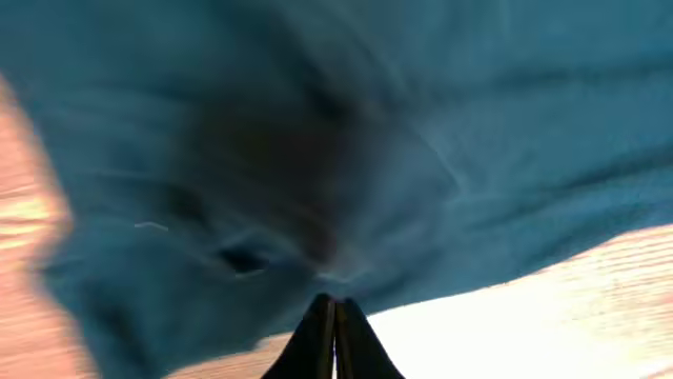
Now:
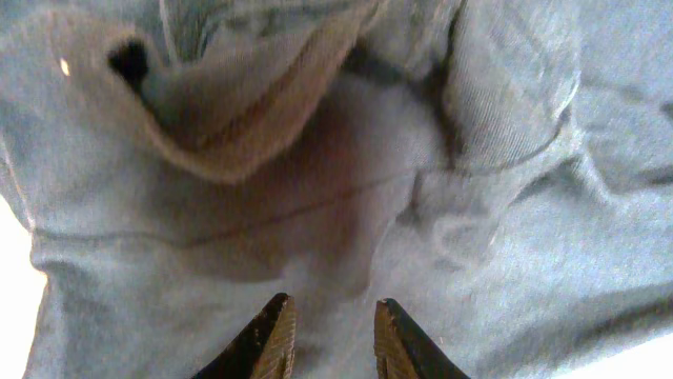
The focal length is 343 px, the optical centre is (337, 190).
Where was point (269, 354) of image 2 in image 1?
on the gripper
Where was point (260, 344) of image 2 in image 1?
on the gripper
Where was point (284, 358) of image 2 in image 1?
on the gripper
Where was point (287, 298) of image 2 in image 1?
on the gripper
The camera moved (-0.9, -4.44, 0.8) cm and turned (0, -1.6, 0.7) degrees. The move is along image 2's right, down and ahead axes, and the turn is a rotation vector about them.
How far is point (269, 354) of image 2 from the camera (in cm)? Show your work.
Match in image 1: it moves with the camera, so can't triangulate
Depth ≈ 6.6 cm
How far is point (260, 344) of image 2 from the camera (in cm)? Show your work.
Match in image 1: it moves with the camera, so can't triangulate
Depth ≈ 6.4 cm
